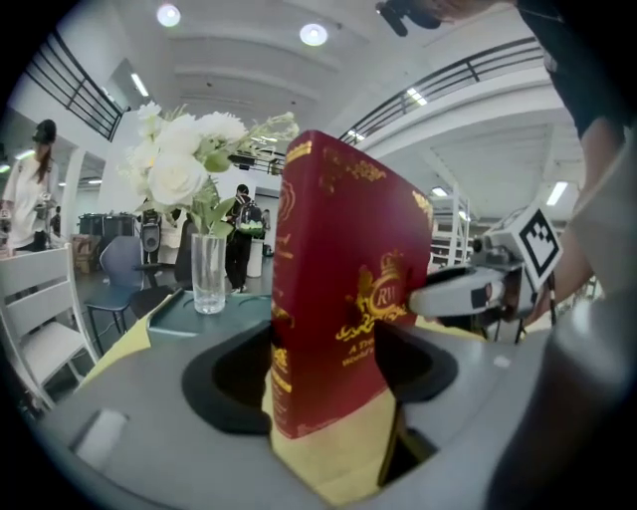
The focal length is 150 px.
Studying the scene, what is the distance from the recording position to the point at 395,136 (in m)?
1.807

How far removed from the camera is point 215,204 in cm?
18.4

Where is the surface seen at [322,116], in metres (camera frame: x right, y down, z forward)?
(0.112, -4.756, 4.375)

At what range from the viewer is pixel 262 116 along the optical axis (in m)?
4.859

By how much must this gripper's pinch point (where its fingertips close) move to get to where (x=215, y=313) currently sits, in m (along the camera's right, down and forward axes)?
(-0.181, 0.055, 0.098)

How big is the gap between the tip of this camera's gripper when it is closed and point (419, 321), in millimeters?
428

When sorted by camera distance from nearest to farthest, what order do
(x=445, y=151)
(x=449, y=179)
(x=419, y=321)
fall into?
(x=419, y=321) → (x=445, y=151) → (x=449, y=179)

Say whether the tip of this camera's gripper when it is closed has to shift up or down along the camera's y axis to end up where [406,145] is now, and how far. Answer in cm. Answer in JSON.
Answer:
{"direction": "up", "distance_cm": 147.3}

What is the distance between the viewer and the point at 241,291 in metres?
2.037

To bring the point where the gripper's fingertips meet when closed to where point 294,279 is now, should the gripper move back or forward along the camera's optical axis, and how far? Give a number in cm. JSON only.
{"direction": "back", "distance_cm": 2.9}

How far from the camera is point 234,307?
0.241 meters

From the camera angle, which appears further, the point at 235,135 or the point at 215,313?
the point at 215,313

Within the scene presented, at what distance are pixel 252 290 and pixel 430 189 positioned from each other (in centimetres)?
481.7

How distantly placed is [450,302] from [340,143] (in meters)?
0.156

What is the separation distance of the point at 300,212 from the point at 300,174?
0.075ft

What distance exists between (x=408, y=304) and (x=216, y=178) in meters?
3.521

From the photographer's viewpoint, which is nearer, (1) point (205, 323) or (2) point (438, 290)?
(2) point (438, 290)

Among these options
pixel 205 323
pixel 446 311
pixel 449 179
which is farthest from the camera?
pixel 449 179

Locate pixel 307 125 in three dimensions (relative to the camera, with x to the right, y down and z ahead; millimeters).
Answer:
(-557, -5347, 5437)

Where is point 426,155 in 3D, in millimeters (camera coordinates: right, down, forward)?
(1730, -1495, 1904)

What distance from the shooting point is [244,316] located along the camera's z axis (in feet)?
0.723

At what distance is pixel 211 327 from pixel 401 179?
0.285m

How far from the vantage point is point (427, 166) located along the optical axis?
2.431m

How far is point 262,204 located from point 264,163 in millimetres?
1456

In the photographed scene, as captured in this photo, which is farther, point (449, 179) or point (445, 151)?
point (449, 179)

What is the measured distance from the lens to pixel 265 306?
0.270 m

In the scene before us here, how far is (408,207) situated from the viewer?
0.408ft
